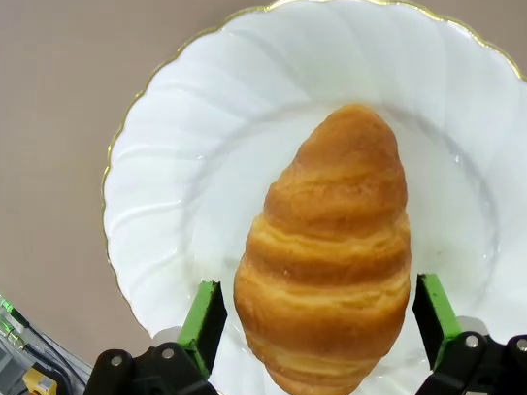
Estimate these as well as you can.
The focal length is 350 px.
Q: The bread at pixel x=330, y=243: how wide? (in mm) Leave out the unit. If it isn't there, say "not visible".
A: 61
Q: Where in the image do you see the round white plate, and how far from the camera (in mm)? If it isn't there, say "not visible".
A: x=185, y=145, 134 mm
